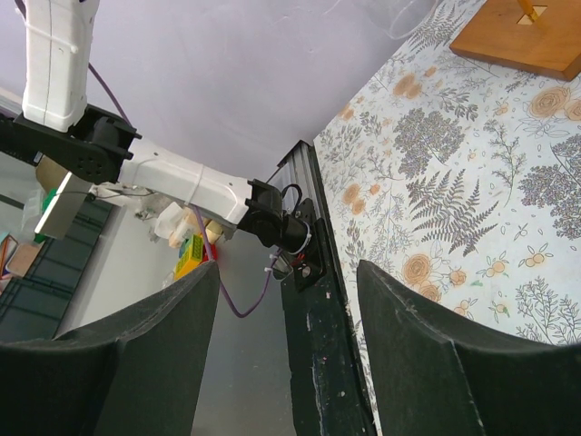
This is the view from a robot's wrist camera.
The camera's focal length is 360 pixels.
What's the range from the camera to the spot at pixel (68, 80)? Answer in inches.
I'd say 15.7 inches.
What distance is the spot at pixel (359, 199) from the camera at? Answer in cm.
About 59.6 centimeters from the camera.
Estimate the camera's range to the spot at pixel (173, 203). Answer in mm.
1105 millimeters, roughly.
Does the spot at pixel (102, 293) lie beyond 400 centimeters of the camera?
No
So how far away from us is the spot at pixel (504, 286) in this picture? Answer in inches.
13.6 inches, roughly.
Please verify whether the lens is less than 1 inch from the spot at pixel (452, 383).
No
